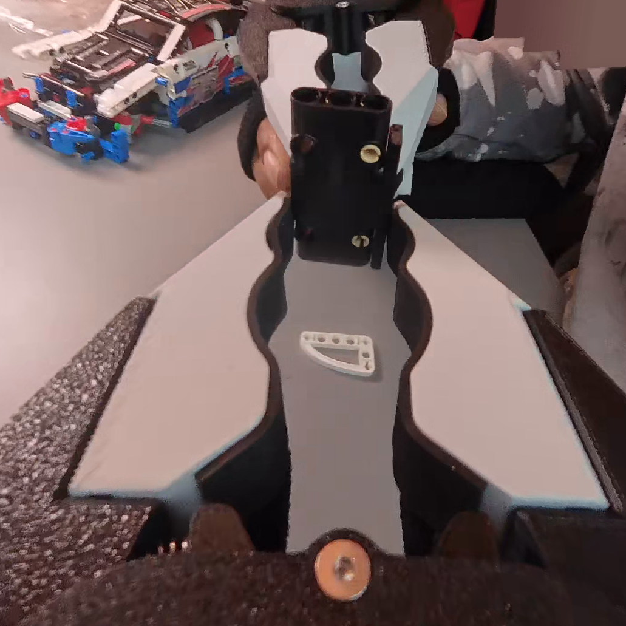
Query: Range to the surface at x=524, y=401, in millimetres? Reply in plain English.
Result: The depth is 76 mm.
Query: Compare the surface at x=136, y=353 with the surface at x=385, y=215: which one is closer to the camera? Reply in plain English.
Result: The surface at x=136, y=353 is closest.
Query: What's the range from the camera to the surface at x=42, y=156, in millimetres? Reply in plain English.
Result: Roughly 346 mm.
Query: how far is the surface at x=418, y=302 from the surface at x=524, y=401 in real life
Measure in millimetres. Reply in plain English.
Result: Estimated: 29 mm.
Query: What's the camera depth reading for the surface at x=418, y=302, in millimetres? Reply in plain English.
Result: The surface at x=418, y=302 sits about 97 mm away.
Query: I want to know how far the surface at x=187, y=290 is from the camera. Measure in millimetres. Reply in plain English.
Result: Roughly 100 mm from the viewpoint.
